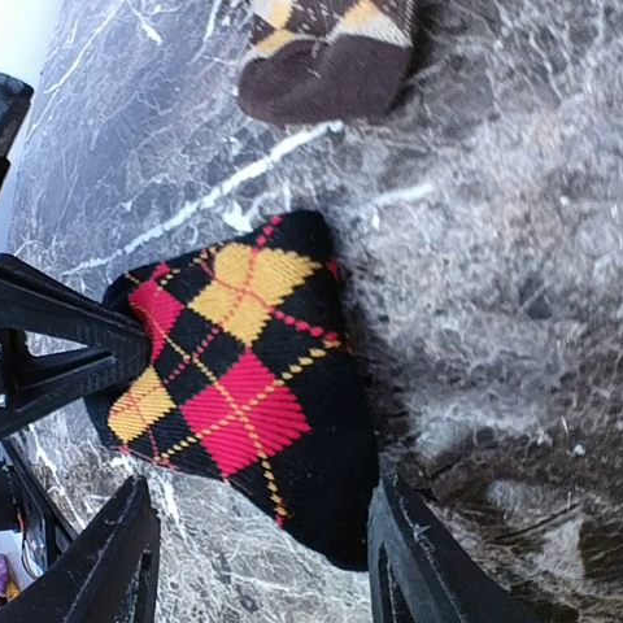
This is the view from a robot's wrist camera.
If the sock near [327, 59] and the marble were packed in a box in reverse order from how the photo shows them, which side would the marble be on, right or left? Left.
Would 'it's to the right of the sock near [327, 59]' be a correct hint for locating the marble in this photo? Yes.
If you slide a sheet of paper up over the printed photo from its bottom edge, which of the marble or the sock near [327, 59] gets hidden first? The marble.
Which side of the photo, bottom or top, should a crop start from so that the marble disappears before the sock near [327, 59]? Bottom.
